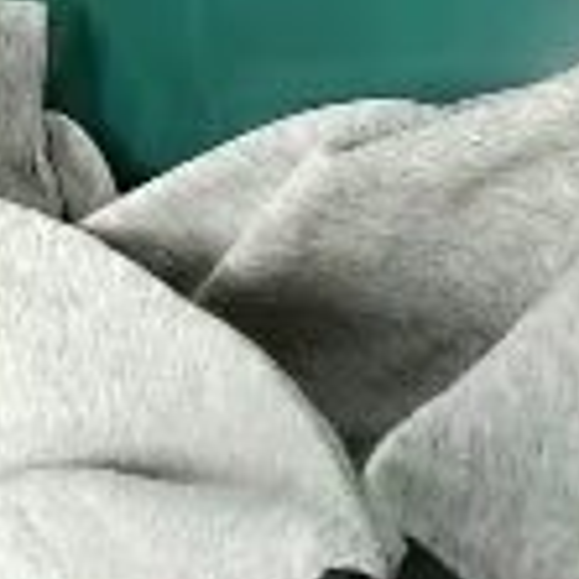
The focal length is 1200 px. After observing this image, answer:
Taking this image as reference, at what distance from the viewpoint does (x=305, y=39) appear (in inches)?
12.45

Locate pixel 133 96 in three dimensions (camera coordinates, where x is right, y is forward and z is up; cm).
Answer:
(-4.5, 35.1, 5.5)

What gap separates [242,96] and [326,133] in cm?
5.6

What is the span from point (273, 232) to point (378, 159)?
29mm

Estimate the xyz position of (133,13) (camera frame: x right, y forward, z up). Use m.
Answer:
(-0.044, 0.348, 0.078)

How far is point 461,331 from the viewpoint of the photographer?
270 millimetres

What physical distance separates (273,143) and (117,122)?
86 millimetres

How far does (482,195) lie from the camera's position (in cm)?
26.2

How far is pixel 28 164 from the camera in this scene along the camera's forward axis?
1.161 ft

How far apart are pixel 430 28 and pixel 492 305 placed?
0.240 ft

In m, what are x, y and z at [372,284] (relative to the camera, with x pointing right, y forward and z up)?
(0.019, 0.275, 0.001)

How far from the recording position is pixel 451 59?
0.958 ft

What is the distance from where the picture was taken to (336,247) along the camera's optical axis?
0.274 meters

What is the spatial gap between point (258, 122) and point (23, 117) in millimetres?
75

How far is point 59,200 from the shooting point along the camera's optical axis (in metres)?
0.345

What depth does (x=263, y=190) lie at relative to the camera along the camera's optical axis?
0.941 ft

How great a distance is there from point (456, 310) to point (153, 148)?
0.388ft

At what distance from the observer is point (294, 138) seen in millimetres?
283
